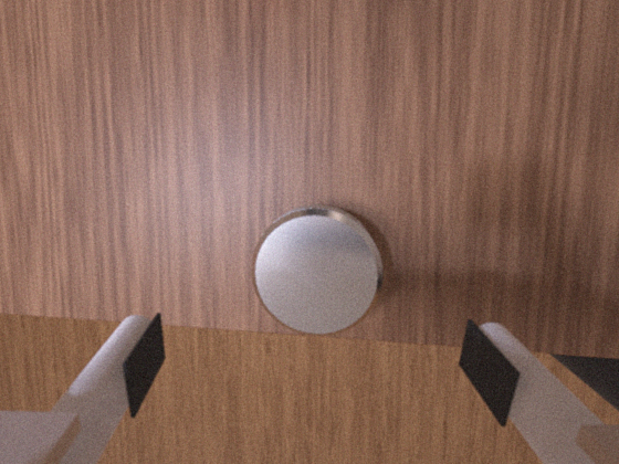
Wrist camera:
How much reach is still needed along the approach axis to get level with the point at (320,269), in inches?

About 3.2 in.

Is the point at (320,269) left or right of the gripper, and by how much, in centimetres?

Approximately 1.1 cm right.

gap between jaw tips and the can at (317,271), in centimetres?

It's 8.4 cm.

